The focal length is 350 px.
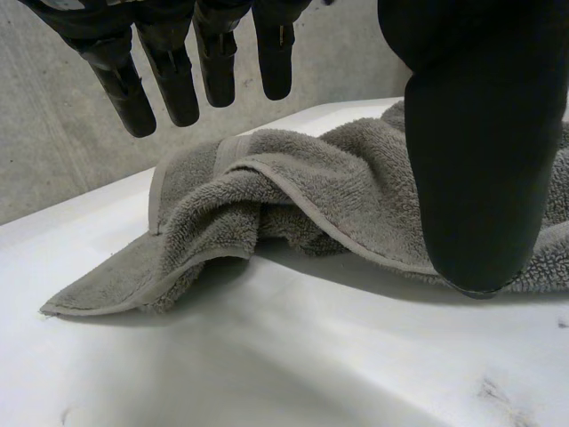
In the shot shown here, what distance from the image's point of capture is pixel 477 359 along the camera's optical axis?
15.2cm

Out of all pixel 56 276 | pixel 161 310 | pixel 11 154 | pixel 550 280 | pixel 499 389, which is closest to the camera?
pixel 499 389

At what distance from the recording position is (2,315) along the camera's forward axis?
265 mm

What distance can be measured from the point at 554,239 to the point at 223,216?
187mm

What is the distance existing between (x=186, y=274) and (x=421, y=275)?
0.145 meters

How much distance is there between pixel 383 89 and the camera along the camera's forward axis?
3.972 feet

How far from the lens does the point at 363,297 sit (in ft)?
0.670

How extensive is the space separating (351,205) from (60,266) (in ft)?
0.914

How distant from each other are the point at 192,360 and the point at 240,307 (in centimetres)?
4.5

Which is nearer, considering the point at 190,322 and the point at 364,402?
the point at 364,402

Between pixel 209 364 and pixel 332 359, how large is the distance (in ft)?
0.206

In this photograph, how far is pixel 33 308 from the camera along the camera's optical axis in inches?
10.42

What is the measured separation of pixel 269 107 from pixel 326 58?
262 mm

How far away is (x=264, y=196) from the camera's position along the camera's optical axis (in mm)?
230

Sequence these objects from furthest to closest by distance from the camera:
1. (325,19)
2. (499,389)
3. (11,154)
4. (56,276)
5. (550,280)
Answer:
1. (325,19)
2. (11,154)
3. (56,276)
4. (550,280)
5. (499,389)

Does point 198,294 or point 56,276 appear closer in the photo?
point 198,294

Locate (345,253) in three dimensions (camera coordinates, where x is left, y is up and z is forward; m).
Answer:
(-0.044, -0.027, 0.254)

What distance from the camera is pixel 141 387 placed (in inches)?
6.77

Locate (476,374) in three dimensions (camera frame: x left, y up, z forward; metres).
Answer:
(-0.080, -0.067, 0.146)

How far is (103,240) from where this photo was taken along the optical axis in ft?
1.193

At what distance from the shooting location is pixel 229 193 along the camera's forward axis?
0.747 feet

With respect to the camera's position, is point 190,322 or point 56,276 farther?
point 56,276

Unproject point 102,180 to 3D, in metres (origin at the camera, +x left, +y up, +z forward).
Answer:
(0.339, 0.068, 0.644)
